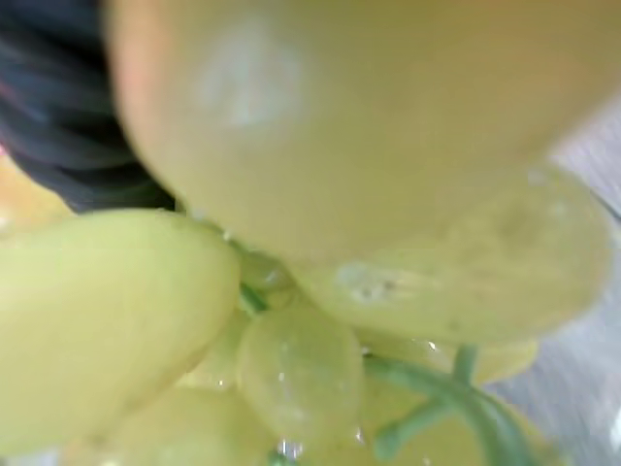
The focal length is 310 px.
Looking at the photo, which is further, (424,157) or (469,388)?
(469,388)

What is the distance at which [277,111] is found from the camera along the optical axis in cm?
6.6

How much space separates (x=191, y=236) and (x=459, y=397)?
6.8 centimetres

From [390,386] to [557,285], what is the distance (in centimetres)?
3.9

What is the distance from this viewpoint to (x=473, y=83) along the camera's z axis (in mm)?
81

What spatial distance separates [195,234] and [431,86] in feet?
0.197

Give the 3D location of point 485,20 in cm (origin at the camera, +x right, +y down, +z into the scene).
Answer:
(3.8, -4.7, 6.3)

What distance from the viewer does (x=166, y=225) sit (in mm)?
58

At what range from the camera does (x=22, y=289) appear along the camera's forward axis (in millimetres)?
44

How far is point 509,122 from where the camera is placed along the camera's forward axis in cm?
4.9

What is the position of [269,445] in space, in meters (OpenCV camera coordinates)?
(-0.007, 0.048, 0.077)

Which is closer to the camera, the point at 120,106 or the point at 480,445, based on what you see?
the point at 120,106

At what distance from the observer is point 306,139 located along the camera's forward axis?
0.067 m

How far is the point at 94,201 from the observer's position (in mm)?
59

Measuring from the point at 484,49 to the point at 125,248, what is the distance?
0.089 metres

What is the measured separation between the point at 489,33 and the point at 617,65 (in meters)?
0.028

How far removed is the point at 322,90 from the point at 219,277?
43 mm

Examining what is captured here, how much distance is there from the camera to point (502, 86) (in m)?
0.083

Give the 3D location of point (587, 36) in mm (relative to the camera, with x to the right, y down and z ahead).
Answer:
(48, -35, 49)

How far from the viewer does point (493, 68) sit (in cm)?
8.3

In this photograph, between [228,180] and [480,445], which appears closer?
[228,180]
